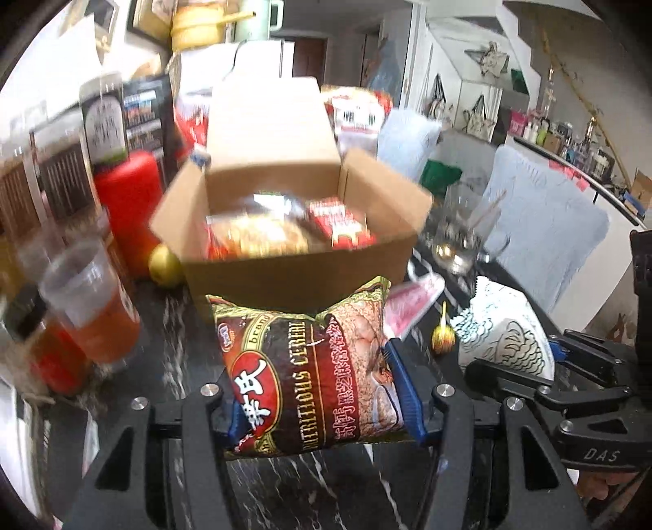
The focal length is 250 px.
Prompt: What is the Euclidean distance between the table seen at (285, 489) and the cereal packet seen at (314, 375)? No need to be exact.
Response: Roughly 0.14 m.

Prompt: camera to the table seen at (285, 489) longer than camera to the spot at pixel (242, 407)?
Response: Yes

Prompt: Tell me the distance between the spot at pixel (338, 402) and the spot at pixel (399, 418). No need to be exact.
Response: I get 0.03 m.

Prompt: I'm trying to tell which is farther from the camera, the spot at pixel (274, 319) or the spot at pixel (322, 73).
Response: I'd go with the spot at pixel (322, 73).

